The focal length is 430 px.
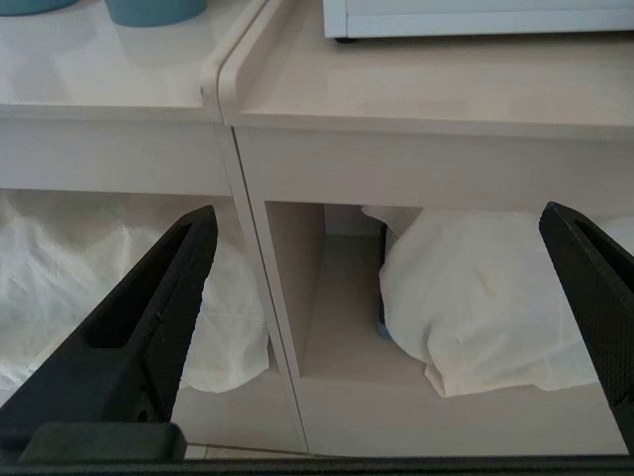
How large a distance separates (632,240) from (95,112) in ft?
2.071

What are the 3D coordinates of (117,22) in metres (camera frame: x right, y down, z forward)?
(-0.244, -0.265, 0.543)

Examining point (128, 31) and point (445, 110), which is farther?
point (128, 31)

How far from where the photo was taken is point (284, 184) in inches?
17.00

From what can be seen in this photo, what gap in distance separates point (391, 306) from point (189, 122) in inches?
16.50

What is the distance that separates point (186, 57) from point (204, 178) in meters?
0.128

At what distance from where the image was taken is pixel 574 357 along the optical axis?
635 mm

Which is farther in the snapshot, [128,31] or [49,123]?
[128,31]

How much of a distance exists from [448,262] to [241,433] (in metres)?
0.618

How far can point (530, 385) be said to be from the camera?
679 mm

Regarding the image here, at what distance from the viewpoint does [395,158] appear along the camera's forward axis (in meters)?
0.384

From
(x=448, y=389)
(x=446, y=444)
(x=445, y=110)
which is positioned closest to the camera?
(x=445, y=110)

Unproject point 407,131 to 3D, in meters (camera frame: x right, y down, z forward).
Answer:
(0.076, -0.090, 0.357)

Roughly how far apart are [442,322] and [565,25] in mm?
441

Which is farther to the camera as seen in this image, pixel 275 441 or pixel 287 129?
pixel 275 441

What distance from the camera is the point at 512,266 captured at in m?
0.594

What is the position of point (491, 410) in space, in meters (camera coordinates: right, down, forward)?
(0.300, 0.297, 0.721)

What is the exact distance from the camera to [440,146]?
368 millimetres

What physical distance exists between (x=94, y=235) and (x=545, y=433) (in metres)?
0.857

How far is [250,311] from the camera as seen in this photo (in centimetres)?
73.1

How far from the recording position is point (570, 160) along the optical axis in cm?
36.0

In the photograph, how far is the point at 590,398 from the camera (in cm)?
66.3

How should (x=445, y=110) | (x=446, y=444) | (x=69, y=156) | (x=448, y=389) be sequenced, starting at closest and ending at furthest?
(x=445, y=110)
(x=69, y=156)
(x=448, y=389)
(x=446, y=444)
